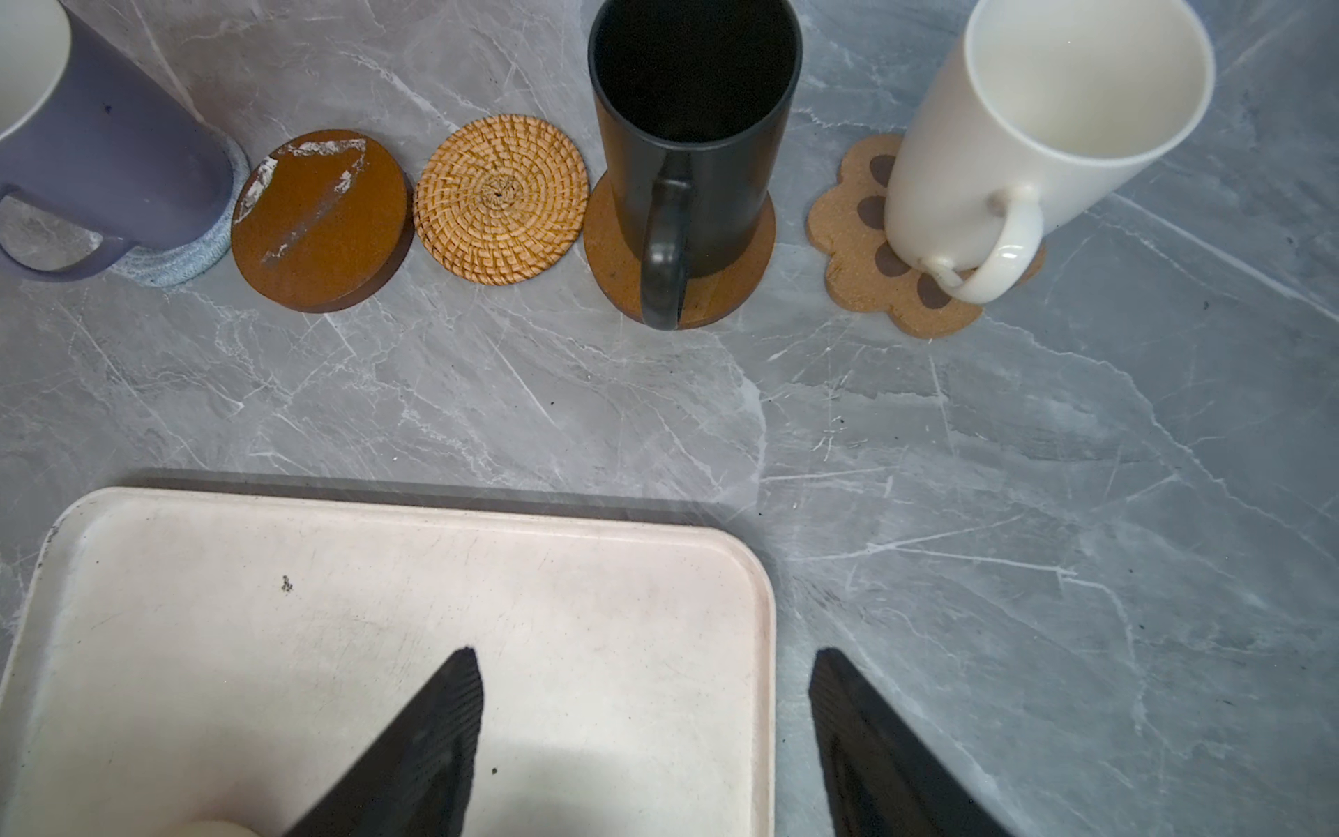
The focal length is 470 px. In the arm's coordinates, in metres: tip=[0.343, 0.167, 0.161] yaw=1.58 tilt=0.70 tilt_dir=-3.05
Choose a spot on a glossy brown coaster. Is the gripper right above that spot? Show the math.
Glossy brown coaster: pixel (321, 220)
Going straight down, the gripper lands at: (677, 589)
Error right in the image ~ -0.212 m
Error up in the image ~ 0.192 m
Image right, in the arm's axes = (cos(yaw), sin(yaw)) = (cos(1.58), sin(1.58)) = (-0.009, 1.000)
Image up, in the arm's axes = (-sin(yaw), cos(yaw)) = (-1.000, -0.009)
Move = error right * image right + error up * image up = -0.212 * (-0.009, 1.000) + 0.192 * (-1.000, -0.009) = (-0.190, -0.214) m
Goal = tip + move = (0.343, 0.167) + (-0.190, -0.214) = (0.153, -0.047) m
Length of the move = sqrt((-0.190)**2 + (-0.214)**2) = 0.286 m
Lined up (within 0.02 m)? 0.286 >= 0.02, so no
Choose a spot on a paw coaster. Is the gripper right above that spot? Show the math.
Paw coaster: pixel (847, 217)
Going straight down, the gripper lands at: (677, 589)
Error right in the image ~ 0.097 m
Error up in the image ~ 0.190 m
Image right, in the arm's axes = (cos(yaw), sin(yaw)) = (cos(1.58), sin(1.58)) = (-0.009, 1.000)
Image up, in the arm's axes = (-sin(yaw), cos(yaw)) = (-1.000, -0.009)
Move = error right * image right + error up * image up = 0.097 * (-0.009, 1.000) + 0.190 * (-1.000, -0.009) = (-0.191, 0.095) m
Goal = tip + move = (0.343, 0.167) + (-0.191, 0.095) = (0.152, 0.262) m
Length of the move = sqrt((-0.191)**2 + 0.095**2) = 0.213 m
Lined up (within 0.02 m)? 0.213 >= 0.02, so no
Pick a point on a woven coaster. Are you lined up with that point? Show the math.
Woven coaster: pixel (193, 253)
Going straight down, the gripper lands at: (677, 589)
Error right in the image ~ -0.296 m
Error up in the image ~ 0.177 m
Image right, in the arm's axes = (cos(yaw), sin(yaw)) = (cos(1.58), sin(1.58)) = (-0.009, 1.000)
Image up, in the arm's axes = (-sin(yaw), cos(yaw)) = (-1.000, -0.009)
Move = error right * image right + error up * image up = -0.296 * (-0.009, 1.000) + 0.177 * (-1.000, -0.009) = (-0.174, -0.298) m
Goal = tip + move = (0.343, 0.167) + (-0.174, -0.298) = (0.169, -0.131) m
Length of the move = sqrt((-0.174)**2 + (-0.298)**2) = 0.345 m
Lined up (within 0.02 m)? 0.345 >= 0.02, so no
